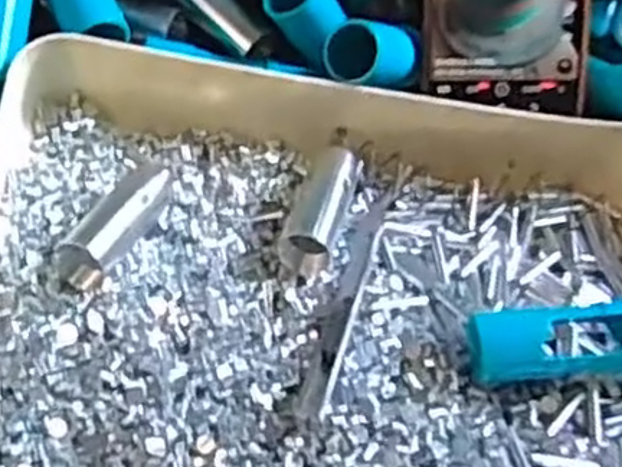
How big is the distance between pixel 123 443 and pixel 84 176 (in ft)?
0.463

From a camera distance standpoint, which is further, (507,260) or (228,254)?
(507,260)

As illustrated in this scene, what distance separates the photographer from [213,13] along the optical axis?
47.5cm

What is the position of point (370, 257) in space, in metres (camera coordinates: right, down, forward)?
(0.027, 0.011, 0.439)

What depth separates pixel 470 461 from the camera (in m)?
0.382

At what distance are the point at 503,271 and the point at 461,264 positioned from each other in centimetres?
2.0

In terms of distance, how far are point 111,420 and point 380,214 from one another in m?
0.181

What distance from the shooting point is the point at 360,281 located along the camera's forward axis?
1.389 ft

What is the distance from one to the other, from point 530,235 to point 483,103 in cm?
7.1

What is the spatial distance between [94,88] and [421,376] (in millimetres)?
205

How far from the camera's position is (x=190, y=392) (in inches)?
14.49

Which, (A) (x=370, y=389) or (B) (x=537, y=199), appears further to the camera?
(B) (x=537, y=199)

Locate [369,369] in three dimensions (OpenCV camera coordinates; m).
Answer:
(0.023, 0.056, 0.396)

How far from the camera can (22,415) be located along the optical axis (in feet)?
1.140

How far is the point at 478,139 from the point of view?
48.6cm

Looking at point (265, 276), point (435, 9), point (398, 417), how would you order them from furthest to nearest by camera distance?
point (435, 9), point (265, 276), point (398, 417)

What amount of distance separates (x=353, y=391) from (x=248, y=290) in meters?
0.065

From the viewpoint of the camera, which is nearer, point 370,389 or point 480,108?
point 370,389

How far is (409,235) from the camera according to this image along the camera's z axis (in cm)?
47.2

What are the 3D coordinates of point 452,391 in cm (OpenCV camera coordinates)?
(5.7, 6.5, 40.0)

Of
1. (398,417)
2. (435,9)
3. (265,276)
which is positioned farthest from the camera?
(435,9)

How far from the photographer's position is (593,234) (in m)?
0.488

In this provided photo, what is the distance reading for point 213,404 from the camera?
368 millimetres
